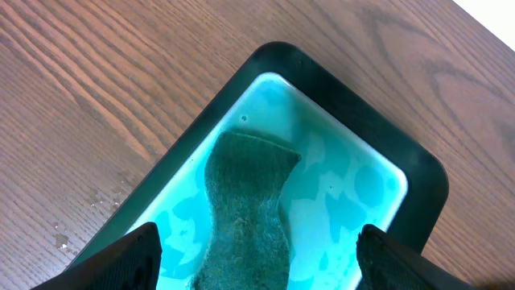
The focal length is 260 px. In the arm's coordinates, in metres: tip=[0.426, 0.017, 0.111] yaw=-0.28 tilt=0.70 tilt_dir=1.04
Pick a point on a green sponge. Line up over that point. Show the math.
Green sponge: at (251, 164)
Where the gripper would land: (231, 221)
Gap right in the picture: about 0.013 m
Gap up in the picture: about 0.039 m
Picture right, in the arm's axes = (cos(yaw), sin(yaw)) = (cos(-0.28), sin(-0.28)) = (0.961, -0.276)
Picture up, in the arm's axes = (-sin(yaw), cos(yaw)) = (0.276, 0.961)
Move = gap right * picture right + gap up * picture up = 0.013 * (0.961, -0.276) + 0.039 * (0.276, 0.961) = (0.023, 0.034) m
Goal = tip + move = (0.426, 0.017) + (0.023, 0.034) = (0.449, 0.051) m
Distance to move = sqrt(0.023^2 + 0.034^2) = 0.041 m
Lined up before moving (within 0.02 m)? 0.041 >= 0.02, so no
